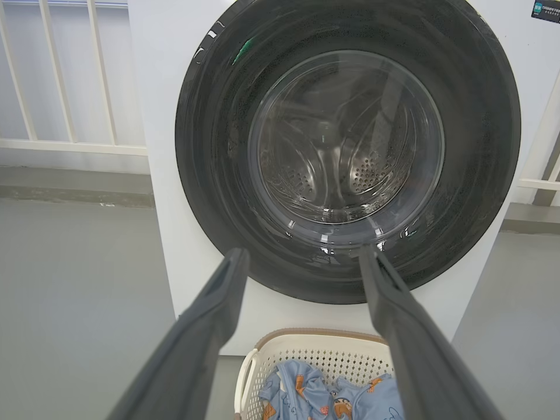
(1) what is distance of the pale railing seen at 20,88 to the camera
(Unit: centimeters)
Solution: 117.3 centimeters
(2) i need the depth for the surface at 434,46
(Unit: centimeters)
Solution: 31.3 centimeters
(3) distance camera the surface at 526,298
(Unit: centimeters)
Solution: 79.9 centimeters
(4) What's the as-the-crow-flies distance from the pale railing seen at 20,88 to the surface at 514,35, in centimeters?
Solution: 156.9 centimeters
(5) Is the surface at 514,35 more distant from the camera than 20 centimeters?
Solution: yes
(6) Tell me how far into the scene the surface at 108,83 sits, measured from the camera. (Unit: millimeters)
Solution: 1161 millimeters
